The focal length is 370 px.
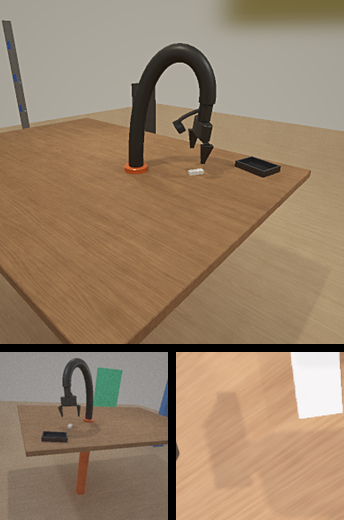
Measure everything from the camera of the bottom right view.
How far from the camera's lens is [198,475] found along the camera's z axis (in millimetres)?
227

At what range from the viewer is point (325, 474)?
0.23 m

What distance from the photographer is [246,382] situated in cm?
19.5

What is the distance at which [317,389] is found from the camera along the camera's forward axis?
0.18m
